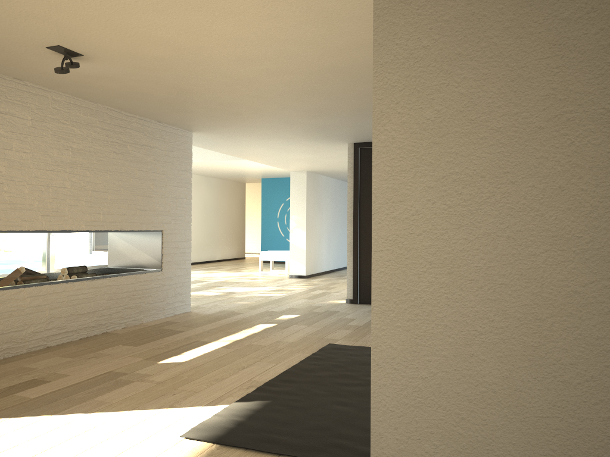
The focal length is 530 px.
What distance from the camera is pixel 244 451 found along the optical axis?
216cm

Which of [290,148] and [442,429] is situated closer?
[442,429]

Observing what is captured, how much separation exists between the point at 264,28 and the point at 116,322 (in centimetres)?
306

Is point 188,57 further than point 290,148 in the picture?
No

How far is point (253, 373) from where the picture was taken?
3.32 metres

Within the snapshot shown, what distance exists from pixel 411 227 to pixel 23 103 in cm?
347

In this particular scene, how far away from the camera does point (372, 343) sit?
1316 mm

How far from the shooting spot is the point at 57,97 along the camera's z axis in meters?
4.05

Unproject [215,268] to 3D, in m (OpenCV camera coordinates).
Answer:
(-1.98, 1.04, 11.69)

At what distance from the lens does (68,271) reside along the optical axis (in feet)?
15.1

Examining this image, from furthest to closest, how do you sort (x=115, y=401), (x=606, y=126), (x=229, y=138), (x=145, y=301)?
(x=229, y=138) → (x=145, y=301) → (x=115, y=401) → (x=606, y=126)

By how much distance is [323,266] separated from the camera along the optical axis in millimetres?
10402

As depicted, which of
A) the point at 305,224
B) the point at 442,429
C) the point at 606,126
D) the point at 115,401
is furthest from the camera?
the point at 305,224

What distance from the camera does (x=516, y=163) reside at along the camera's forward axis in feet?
3.94

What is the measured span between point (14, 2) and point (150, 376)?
2.15m

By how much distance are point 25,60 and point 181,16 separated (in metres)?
1.35

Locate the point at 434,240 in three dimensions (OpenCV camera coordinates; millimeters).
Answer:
(310, 45, 1264)

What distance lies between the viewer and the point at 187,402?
2.76 m

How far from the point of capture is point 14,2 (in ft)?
8.04

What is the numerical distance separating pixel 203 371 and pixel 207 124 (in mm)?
2788

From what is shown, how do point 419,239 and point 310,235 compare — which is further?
point 310,235

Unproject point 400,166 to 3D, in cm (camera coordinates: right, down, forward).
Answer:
(23, -13, 130)

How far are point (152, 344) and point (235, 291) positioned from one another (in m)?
3.39
